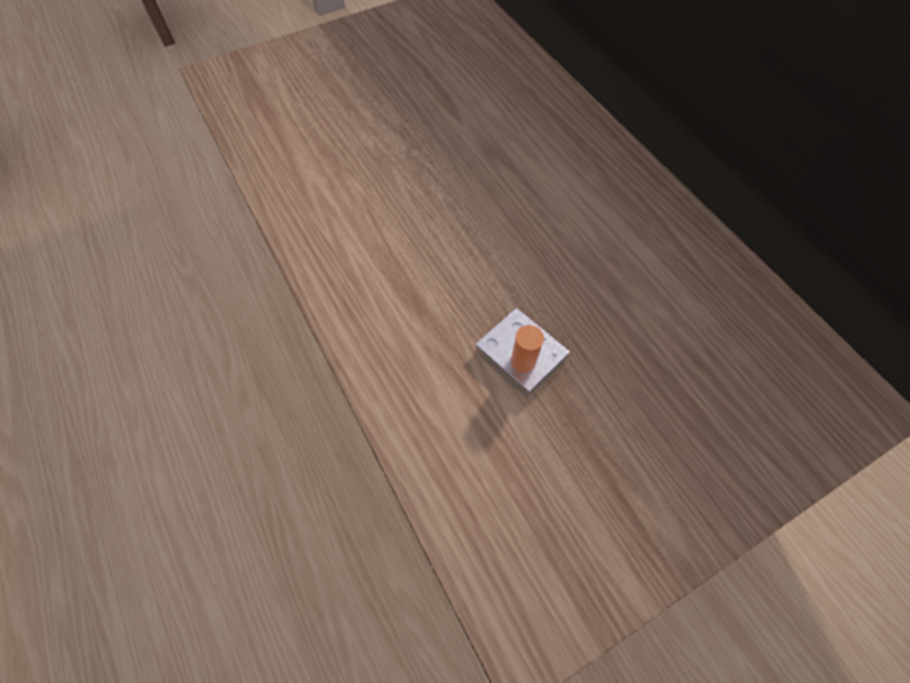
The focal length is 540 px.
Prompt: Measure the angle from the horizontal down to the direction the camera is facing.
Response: ~62°

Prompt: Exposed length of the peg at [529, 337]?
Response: ~7.0cm

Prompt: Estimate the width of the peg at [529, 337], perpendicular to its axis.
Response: ~3.7cm

